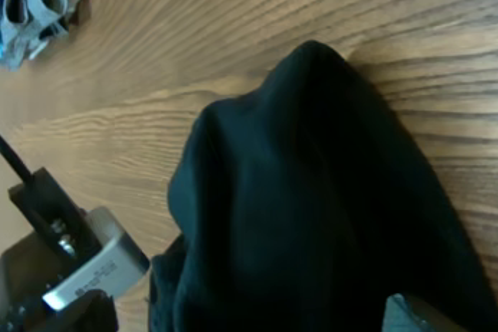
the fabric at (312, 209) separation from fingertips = 9 centimeters
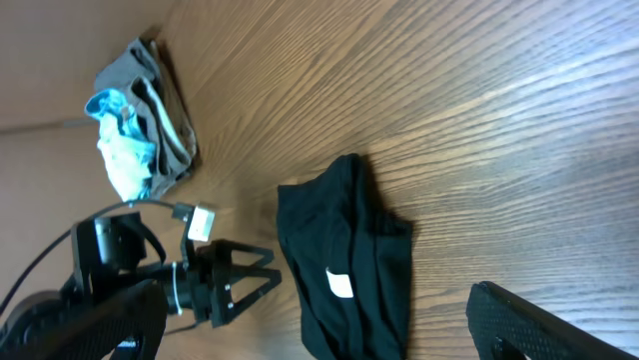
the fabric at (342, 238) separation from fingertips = 23 centimeters
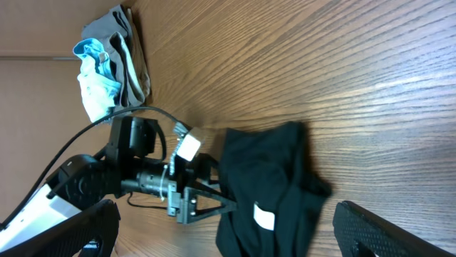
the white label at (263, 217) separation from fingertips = 28 centimeters
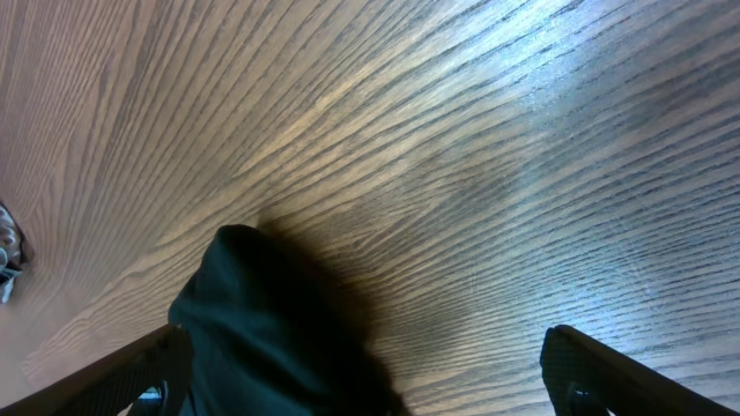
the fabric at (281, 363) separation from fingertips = 11 centimeters
